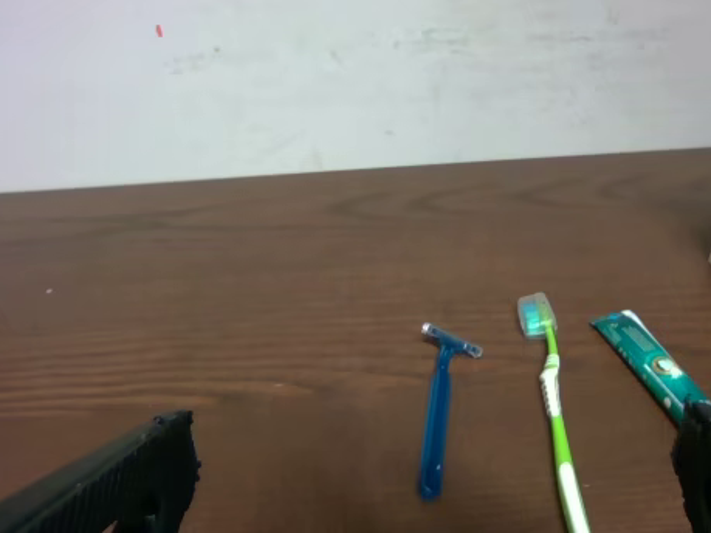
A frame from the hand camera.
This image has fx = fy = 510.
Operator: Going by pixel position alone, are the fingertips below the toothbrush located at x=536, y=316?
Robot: yes
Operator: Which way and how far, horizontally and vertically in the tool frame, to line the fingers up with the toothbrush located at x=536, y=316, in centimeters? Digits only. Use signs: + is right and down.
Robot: 8.0, 12.5
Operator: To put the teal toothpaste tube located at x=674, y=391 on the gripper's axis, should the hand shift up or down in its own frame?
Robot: down
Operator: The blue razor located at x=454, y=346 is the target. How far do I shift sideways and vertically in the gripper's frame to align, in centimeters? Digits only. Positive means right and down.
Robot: 2.1, 13.8
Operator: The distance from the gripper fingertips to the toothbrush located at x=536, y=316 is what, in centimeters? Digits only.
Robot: 27.6
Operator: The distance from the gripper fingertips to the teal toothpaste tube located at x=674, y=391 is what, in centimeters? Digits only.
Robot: 25.3
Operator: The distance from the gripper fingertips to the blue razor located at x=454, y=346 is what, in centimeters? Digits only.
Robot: 25.6
